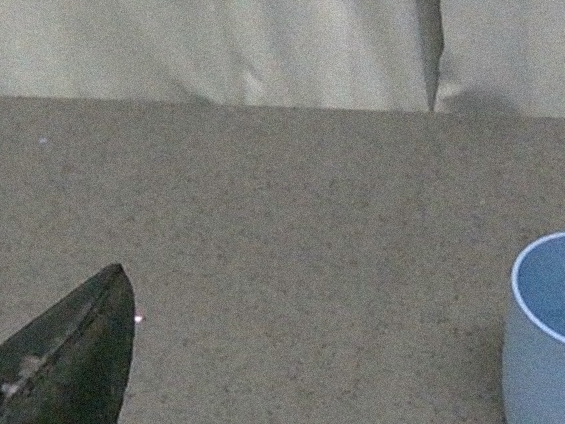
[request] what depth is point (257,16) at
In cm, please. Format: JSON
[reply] {"estimate_cm": 61.3}
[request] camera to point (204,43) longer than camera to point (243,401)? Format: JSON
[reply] {"estimate": true}
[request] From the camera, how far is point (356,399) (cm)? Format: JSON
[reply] {"estimate_cm": 42.8}
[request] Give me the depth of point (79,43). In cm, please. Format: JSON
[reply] {"estimate_cm": 65.5}
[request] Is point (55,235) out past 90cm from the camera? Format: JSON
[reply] {"estimate": false}
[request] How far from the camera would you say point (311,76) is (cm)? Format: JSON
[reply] {"estimate_cm": 64.8}
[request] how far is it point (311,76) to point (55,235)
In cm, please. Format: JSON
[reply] {"estimate_cm": 23.9}
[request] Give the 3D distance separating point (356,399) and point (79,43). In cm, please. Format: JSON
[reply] {"estimate_cm": 38.9}
